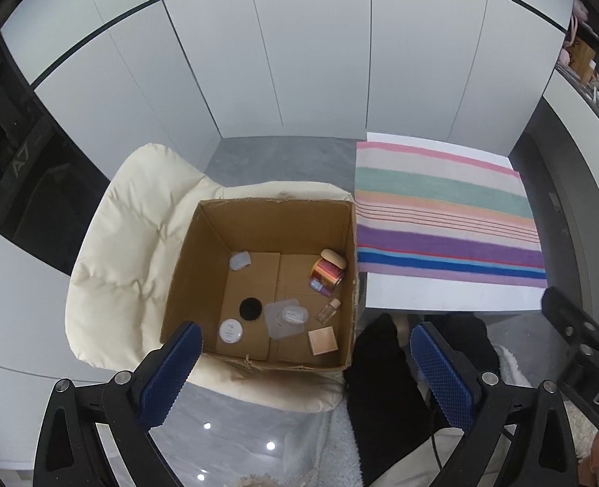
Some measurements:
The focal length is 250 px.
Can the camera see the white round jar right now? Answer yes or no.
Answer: yes
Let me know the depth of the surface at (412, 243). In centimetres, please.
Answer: 55.5 centimetres
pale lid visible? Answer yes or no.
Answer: yes
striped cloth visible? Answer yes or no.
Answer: yes
